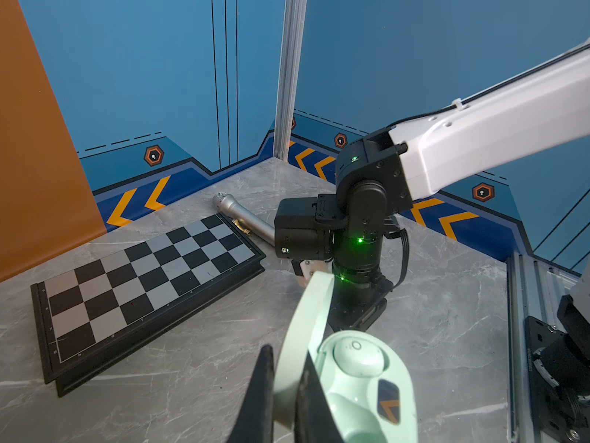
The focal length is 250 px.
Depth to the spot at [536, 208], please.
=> Somewhere near 23.1 inches.
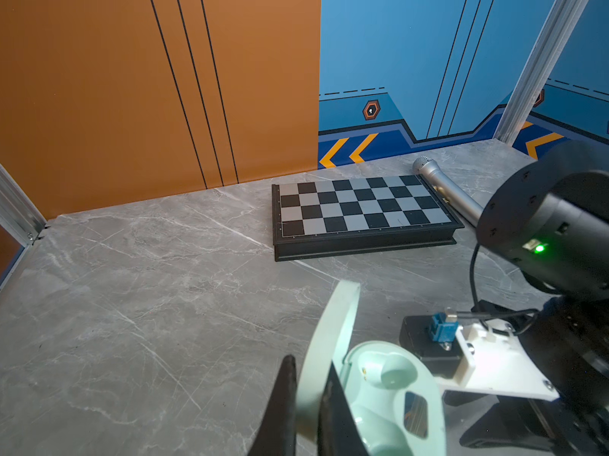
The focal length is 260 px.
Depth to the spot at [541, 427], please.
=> Somewhere near 6.7 inches.
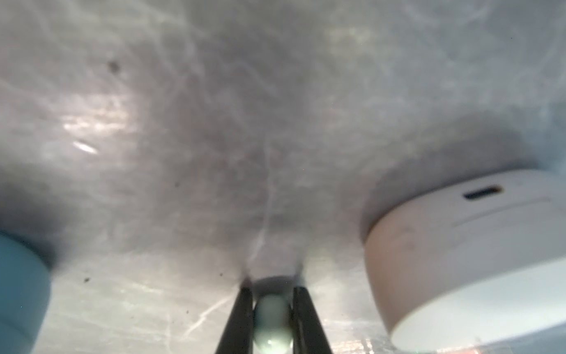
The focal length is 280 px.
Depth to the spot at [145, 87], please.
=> Somewhere near 1.8 inches.
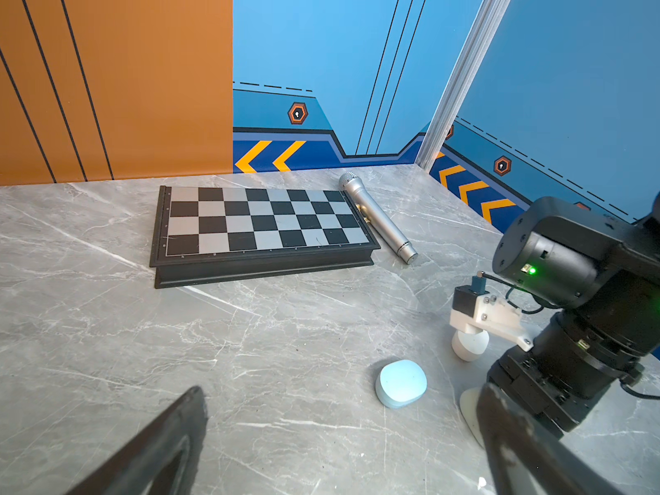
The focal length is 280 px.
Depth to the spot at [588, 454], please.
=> Somewhere near 12.8 inches.
